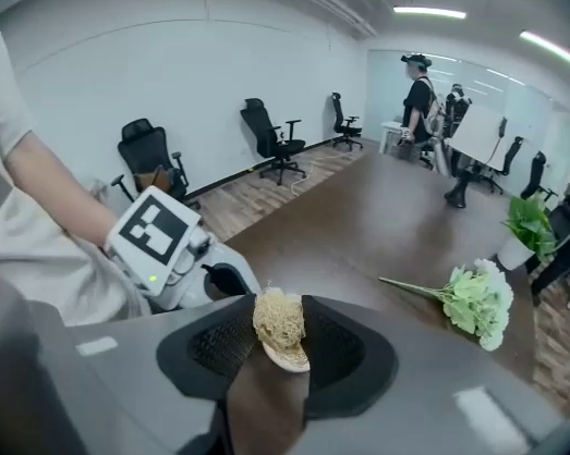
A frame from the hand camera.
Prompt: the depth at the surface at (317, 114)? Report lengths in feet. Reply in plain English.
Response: About 8.9 ft.

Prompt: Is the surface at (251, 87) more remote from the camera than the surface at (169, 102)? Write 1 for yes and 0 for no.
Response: 1

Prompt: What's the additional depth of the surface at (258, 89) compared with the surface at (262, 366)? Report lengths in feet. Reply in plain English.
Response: Roughly 5.2 ft.

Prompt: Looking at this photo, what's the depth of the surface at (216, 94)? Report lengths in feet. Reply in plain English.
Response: Maybe 5.0 ft.

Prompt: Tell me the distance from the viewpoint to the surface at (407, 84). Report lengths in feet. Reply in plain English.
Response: Maybe 7.5 ft.

